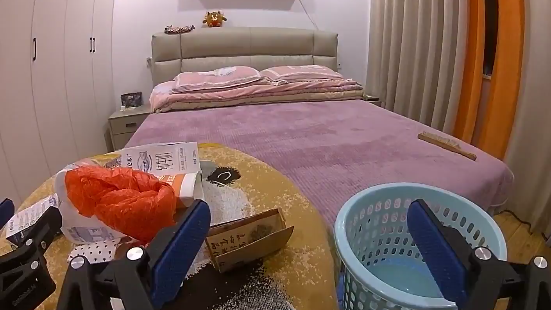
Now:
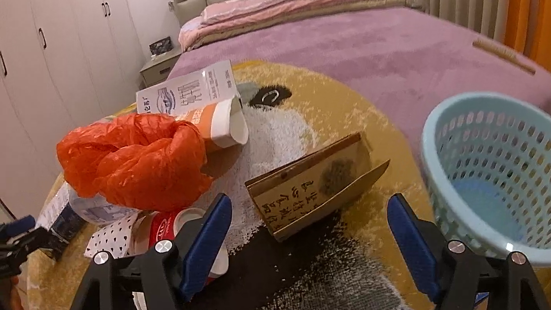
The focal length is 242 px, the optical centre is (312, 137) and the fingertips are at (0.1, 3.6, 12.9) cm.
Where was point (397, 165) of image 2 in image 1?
[307, 234]
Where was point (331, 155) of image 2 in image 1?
[258, 220]
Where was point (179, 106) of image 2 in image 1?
[155, 169]
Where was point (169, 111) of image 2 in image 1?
[146, 171]
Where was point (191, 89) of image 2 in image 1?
[165, 158]
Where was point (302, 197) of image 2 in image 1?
[236, 243]
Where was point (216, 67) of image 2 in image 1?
[186, 146]
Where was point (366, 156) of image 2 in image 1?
[282, 224]
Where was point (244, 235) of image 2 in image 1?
[195, 268]
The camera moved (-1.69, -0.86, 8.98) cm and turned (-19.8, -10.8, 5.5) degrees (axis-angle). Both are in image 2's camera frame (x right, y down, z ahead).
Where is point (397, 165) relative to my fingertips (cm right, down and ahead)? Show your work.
In image 1: (307, 234)
Lens distortion: too large to triangulate
Estimated depth: about 19.3 cm
Right of the camera: about 7.2 cm
Down from the camera: about 2.4 cm
From the fingertips = (right, down, depth) - fingertips = (7.2, 2.4, 19.3) - (0.1, 3.6, 12.9) = (7.1, -1.2, 6.4) cm
Between the fingers? no
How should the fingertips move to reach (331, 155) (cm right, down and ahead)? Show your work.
In image 1: (258, 220)
Lens distortion: too large to triangulate
Estimated depth: about 14.8 cm
Right of the camera = (x - centre x) * depth / focal length = (331 - 312) * 14.8 / 242 = 1.2 cm
Down from the camera = (y - centre y) * depth / focal length = (155 - 137) * 14.8 / 242 = 1.1 cm
From the fingertips = (right, down, depth) - fingertips = (1.2, 1.1, 14.8) - (0.1, 3.6, 12.9) = (1.1, -2.5, 1.9) cm
Between the fingers? no
